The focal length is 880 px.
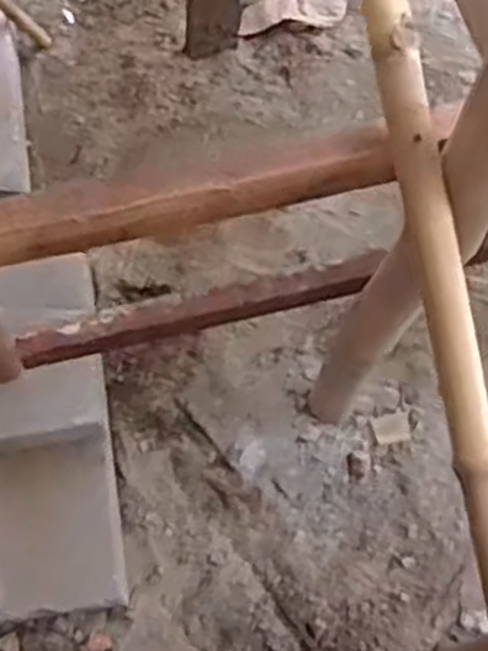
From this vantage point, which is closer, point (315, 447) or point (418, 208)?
point (418, 208)

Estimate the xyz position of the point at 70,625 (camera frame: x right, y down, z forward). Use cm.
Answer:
(-28.1, 48.5, 140.5)

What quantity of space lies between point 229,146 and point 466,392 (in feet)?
3.044

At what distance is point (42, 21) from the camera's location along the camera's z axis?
1731 millimetres

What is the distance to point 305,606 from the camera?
1.368 meters

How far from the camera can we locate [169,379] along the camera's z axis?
59.19 inches

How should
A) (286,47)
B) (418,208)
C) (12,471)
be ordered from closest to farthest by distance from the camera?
(418,208) → (12,471) → (286,47)

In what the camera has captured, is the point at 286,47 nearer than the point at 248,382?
No

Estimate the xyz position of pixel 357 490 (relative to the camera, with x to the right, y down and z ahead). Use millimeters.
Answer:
(177, 260, 1407)

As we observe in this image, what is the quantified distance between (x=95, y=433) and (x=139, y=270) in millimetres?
353

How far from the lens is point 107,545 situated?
132.2cm

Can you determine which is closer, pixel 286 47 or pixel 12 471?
pixel 12 471

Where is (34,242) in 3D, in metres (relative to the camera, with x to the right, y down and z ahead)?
(-0.188, -0.074, 0.781)

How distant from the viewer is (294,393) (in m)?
1.452

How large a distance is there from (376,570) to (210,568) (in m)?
0.261

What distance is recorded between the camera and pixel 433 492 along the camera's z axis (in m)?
1.385

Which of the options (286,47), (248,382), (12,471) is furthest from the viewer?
(286,47)

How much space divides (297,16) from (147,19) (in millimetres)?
290

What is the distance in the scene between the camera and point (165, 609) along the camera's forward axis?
140.5 centimetres

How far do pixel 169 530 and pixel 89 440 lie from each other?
223mm

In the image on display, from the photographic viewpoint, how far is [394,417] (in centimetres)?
142.0

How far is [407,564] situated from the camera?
1.337 meters

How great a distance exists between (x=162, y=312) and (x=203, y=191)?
0.319 meters
